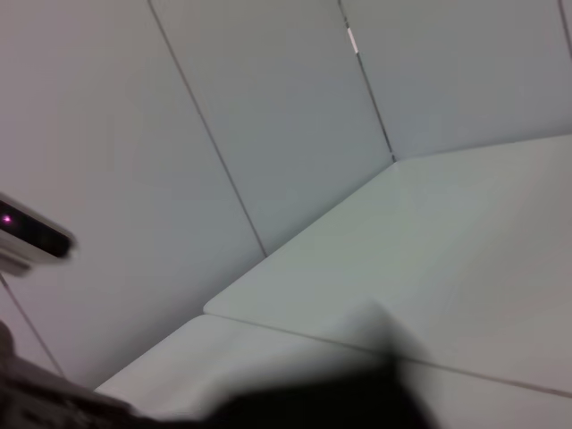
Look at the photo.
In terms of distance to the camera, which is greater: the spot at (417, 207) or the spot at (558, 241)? The spot at (417, 207).
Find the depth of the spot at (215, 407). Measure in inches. 24.0 in.
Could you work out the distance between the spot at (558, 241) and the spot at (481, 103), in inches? 17.0 in.
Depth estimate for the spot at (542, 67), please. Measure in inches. 35.1 in.
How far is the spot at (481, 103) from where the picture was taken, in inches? 39.2 in.
